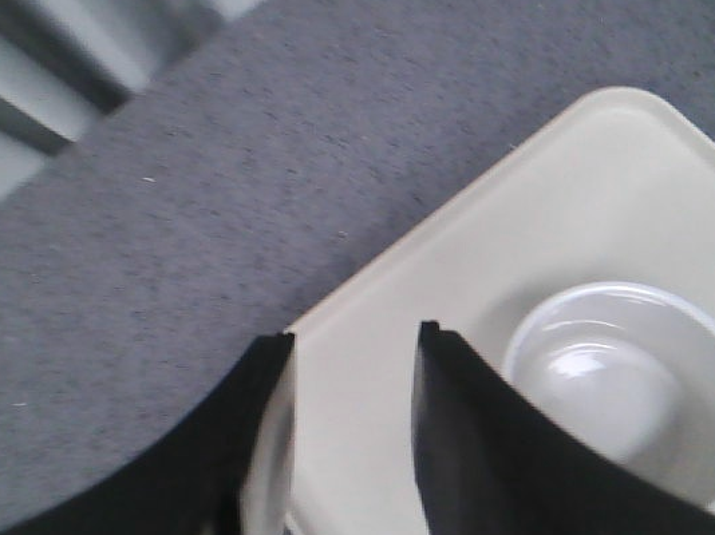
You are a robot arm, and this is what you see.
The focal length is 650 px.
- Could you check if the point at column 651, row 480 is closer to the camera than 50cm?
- yes
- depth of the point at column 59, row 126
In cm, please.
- roughly 44.6cm
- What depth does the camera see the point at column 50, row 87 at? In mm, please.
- roughly 423mm
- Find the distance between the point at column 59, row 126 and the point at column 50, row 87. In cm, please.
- roughly 3.1cm
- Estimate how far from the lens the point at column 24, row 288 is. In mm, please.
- roughly 429mm
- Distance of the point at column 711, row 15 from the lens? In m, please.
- roughly 0.384m
